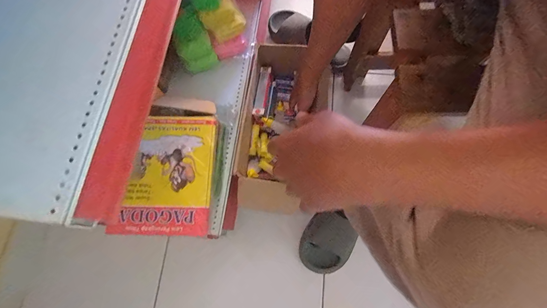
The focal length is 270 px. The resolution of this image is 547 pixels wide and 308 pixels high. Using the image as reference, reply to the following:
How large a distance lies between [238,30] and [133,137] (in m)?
0.472

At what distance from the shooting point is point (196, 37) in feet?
2.116

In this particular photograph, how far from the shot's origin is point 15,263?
1.960 feet

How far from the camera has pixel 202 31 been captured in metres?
0.649

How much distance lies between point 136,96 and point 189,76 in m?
0.370

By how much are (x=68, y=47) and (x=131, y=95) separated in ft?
0.926

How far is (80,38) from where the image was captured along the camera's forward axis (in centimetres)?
47.7

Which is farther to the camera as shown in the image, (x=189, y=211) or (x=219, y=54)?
(x=219, y=54)

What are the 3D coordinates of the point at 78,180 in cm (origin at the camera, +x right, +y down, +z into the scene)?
(-18.9, 2.6, 25.7)

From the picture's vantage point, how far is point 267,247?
81.5 cm

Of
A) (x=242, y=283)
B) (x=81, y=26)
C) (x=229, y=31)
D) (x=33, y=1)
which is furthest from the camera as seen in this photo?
(x=242, y=283)

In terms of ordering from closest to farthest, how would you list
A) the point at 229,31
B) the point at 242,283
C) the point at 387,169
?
1. the point at 387,169
2. the point at 229,31
3. the point at 242,283

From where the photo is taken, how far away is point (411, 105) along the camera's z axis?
35.0 centimetres

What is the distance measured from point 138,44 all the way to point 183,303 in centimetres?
67.4

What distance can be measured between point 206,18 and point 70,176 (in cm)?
50.0

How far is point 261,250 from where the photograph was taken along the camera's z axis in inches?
31.97

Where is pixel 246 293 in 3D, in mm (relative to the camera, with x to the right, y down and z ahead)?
(-75, 390, 743)

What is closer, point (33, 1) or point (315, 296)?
point (33, 1)

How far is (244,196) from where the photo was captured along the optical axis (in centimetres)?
58.5

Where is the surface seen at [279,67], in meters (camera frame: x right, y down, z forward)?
(0.016, -0.247, 0.753)

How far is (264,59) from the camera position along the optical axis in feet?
2.446

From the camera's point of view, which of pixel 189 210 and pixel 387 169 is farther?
pixel 189 210
